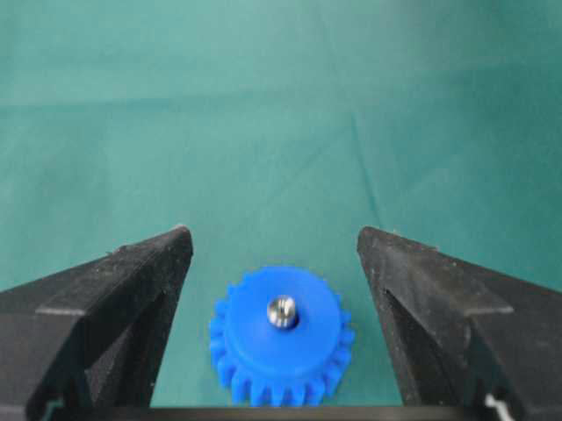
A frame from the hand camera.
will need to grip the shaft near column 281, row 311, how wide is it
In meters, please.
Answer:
0.012 meters.
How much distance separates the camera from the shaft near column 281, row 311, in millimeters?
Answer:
237 millimeters.
